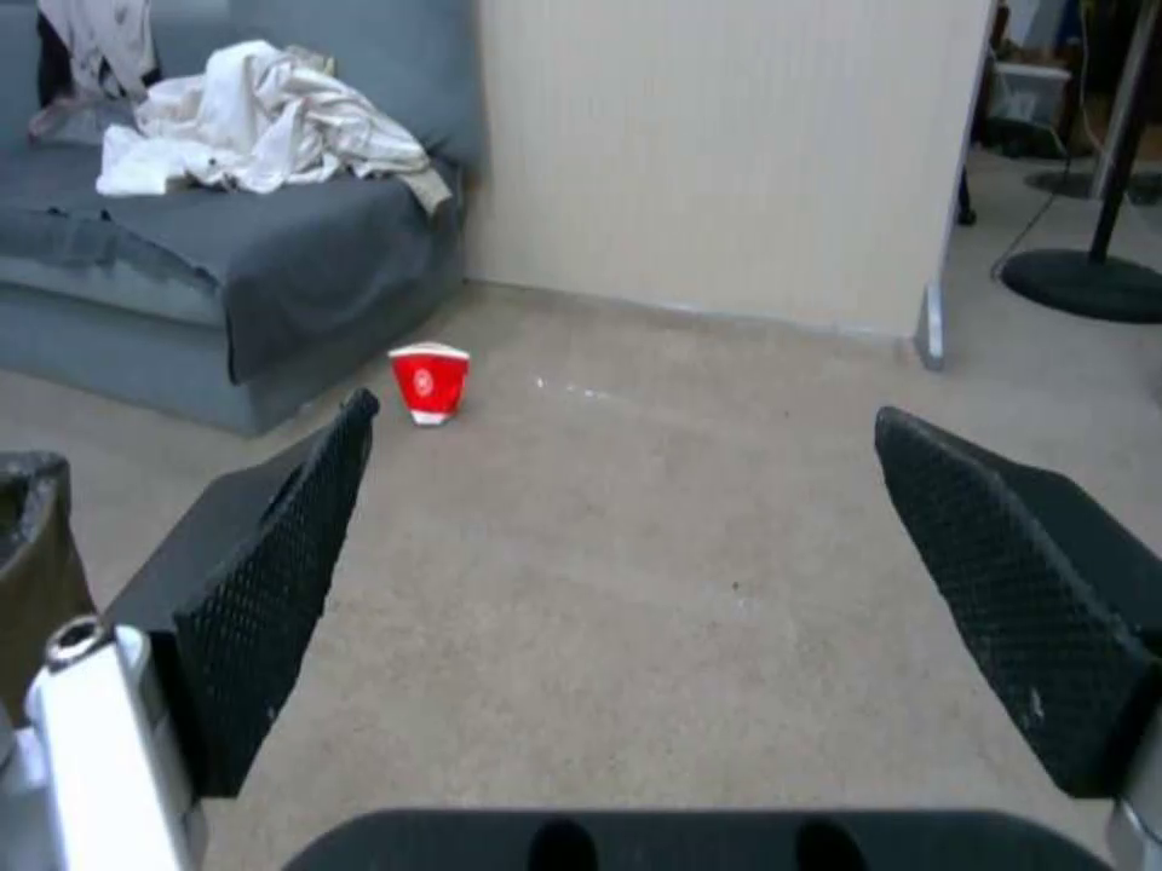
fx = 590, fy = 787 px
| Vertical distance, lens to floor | 506 mm |
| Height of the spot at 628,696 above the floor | 0 mm |
